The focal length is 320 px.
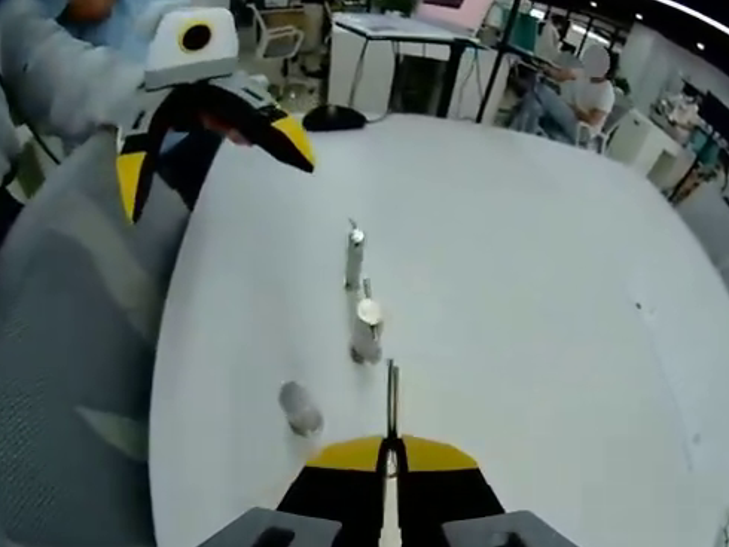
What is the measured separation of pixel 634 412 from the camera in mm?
225

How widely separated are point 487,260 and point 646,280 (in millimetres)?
322

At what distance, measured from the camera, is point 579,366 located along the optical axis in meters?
0.260

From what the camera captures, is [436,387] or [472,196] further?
[472,196]

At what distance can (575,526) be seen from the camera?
0.157 meters

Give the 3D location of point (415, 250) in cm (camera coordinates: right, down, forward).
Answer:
(5.5, -2.5, 33.6)

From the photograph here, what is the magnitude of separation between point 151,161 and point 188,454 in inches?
8.38

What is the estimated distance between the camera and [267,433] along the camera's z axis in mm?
206

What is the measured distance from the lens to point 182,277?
0.941 feet

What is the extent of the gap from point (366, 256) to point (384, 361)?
0.115 metres

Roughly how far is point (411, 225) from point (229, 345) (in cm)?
23.5

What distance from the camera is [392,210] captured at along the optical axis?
1.226ft

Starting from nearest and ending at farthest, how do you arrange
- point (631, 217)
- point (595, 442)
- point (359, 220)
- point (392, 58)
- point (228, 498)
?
1. point (228, 498)
2. point (595, 442)
3. point (359, 220)
4. point (631, 217)
5. point (392, 58)

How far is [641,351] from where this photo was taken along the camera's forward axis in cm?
27.6

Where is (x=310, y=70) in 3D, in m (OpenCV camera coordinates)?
(-0.595, -2.157, 2.806)

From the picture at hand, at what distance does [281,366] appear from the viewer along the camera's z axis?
24.2cm

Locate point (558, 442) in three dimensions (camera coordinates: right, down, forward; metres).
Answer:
(0.171, 0.147, 0.211)

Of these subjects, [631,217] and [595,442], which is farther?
[631,217]

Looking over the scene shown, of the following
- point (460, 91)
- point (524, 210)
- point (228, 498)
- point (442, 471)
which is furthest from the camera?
point (460, 91)

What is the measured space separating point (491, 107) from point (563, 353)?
2.104 m

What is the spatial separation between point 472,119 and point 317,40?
1989 mm

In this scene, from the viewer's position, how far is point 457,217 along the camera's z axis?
14.96 inches

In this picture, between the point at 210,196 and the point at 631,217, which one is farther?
the point at 631,217
